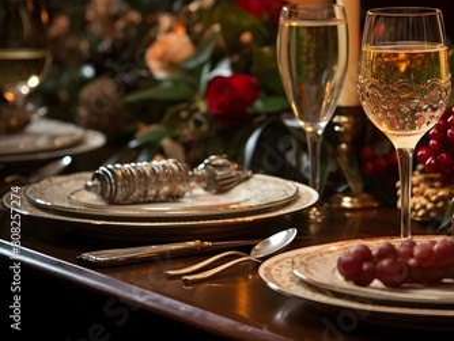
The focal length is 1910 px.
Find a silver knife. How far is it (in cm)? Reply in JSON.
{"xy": [154, 252], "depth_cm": 168.2}
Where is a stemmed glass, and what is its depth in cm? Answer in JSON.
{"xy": [405, 80], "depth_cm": 164.0}
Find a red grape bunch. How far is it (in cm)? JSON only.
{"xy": [443, 257], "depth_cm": 146.2}
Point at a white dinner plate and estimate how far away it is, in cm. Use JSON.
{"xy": [449, 314], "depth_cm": 141.0}
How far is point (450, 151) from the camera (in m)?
1.789
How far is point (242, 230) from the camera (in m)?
1.779
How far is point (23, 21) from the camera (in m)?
2.211
